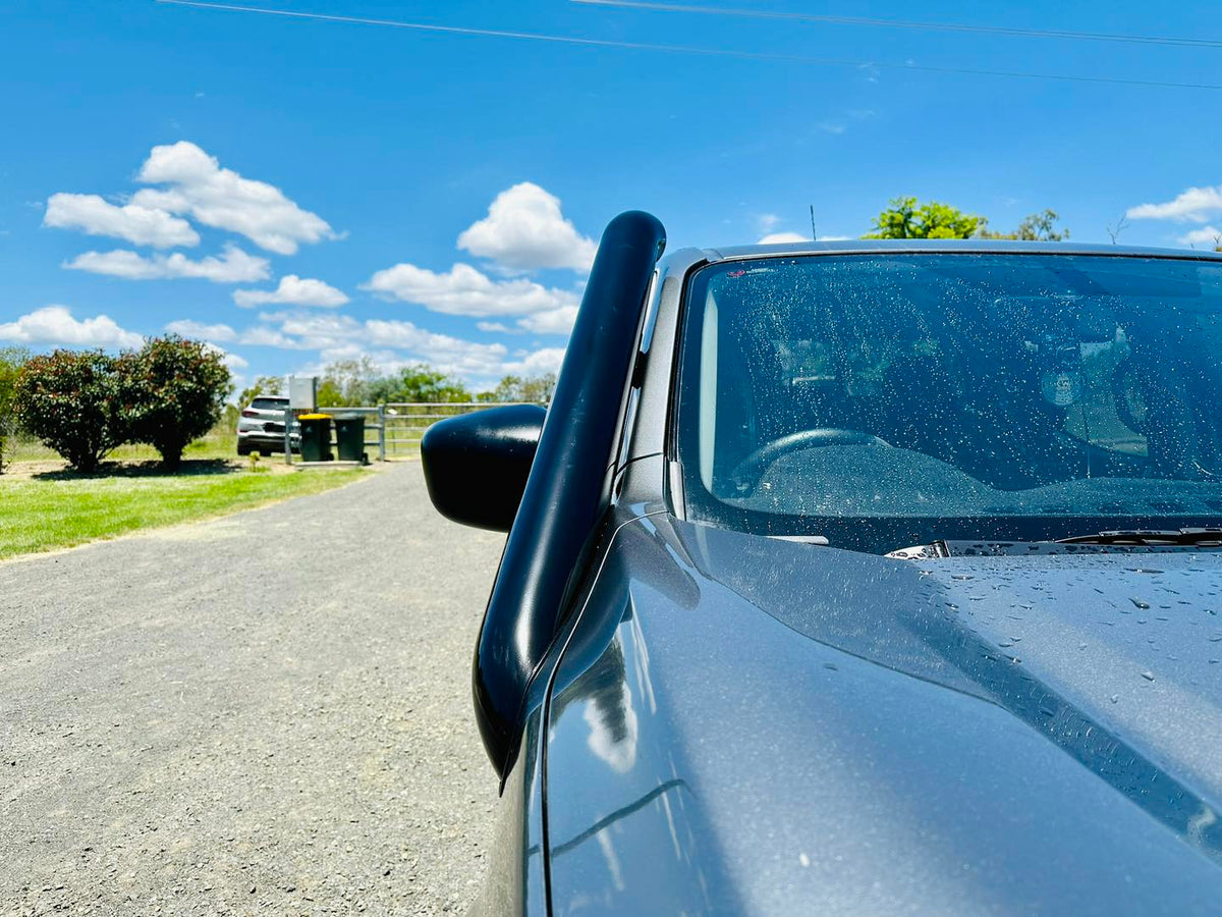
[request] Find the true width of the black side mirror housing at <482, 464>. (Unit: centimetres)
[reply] Approximately 24.4 centimetres.
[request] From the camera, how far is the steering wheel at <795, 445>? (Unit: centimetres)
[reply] Approximately 248.5 centimetres.
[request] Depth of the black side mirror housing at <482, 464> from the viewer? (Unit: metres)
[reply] Approximately 2.502 metres.
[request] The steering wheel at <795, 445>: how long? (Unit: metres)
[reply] Approximately 0.333 metres.
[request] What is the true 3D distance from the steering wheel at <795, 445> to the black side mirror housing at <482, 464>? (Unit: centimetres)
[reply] Approximately 66.9 centimetres.
